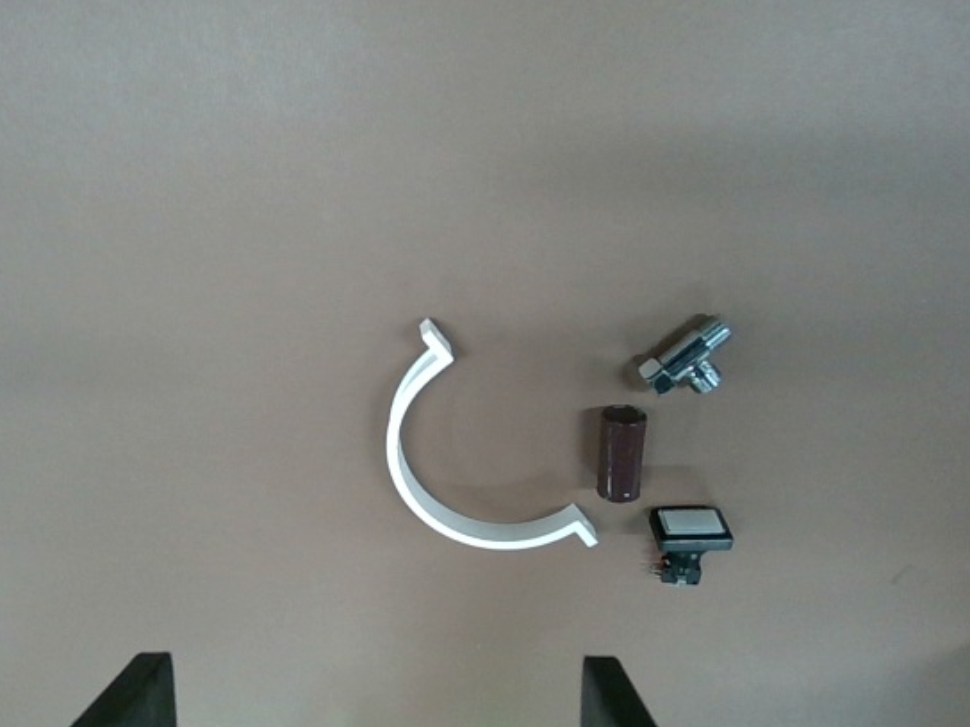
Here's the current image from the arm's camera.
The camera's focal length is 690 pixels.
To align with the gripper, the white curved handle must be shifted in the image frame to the left.
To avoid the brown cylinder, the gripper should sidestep left.
